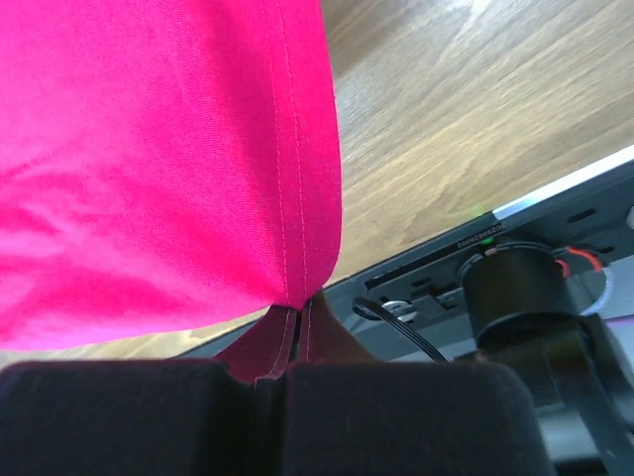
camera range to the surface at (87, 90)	19.5 cm
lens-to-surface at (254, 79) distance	15.1 cm
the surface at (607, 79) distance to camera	18.7 cm
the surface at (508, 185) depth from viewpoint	23.5 cm
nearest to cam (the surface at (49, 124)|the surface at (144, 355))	the surface at (49, 124)
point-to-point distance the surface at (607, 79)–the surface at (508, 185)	7.0 cm
